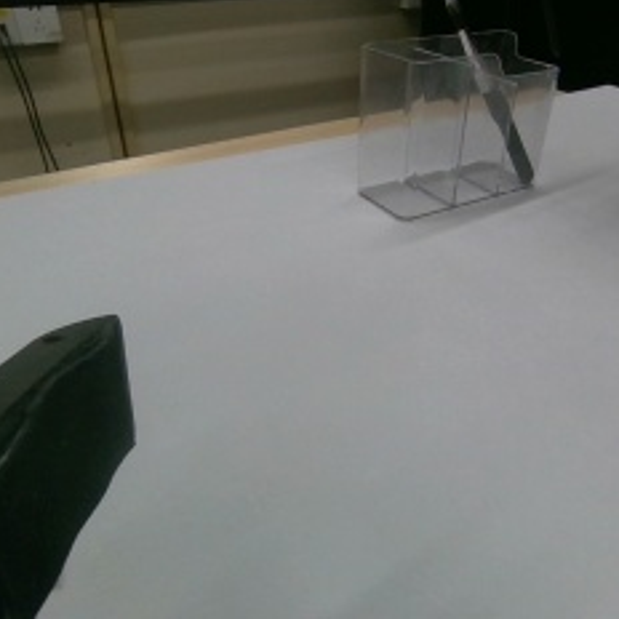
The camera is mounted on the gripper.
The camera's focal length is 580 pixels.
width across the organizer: 129 mm
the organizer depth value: 352 mm
